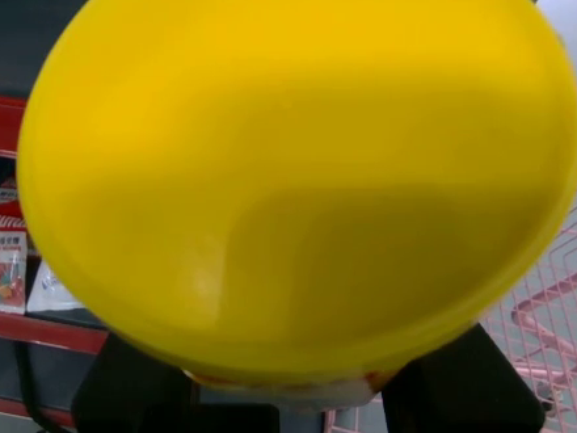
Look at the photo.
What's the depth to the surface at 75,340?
24.0 in

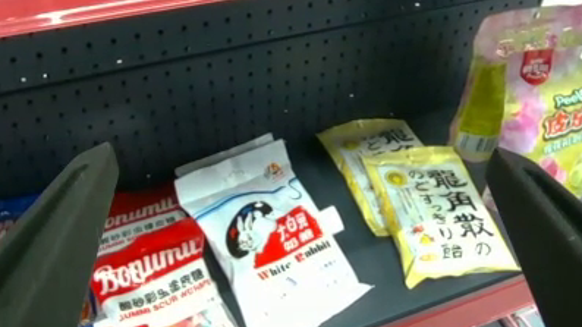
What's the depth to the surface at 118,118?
21.8 in

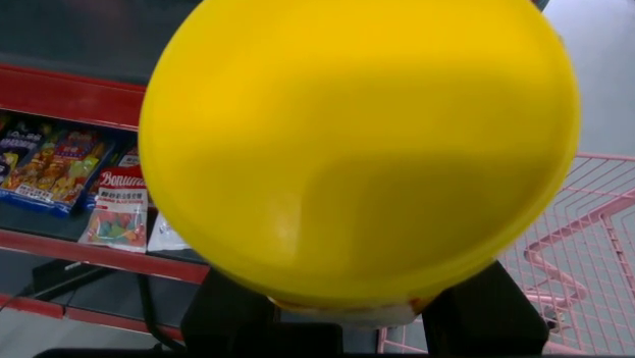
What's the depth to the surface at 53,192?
25.8 in

